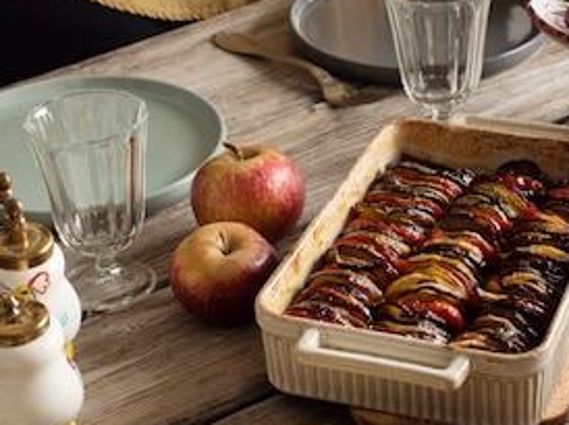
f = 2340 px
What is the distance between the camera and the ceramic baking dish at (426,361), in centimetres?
144.2 cm.
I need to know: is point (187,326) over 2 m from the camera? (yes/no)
No.
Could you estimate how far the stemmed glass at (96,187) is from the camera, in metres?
1.595 m, roughly.
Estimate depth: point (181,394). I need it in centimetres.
About 153.8 cm from the camera.
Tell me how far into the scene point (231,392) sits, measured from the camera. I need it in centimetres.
153.8 cm.
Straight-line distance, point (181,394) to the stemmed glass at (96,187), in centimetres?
Roughly 15.8 cm in a straight line.
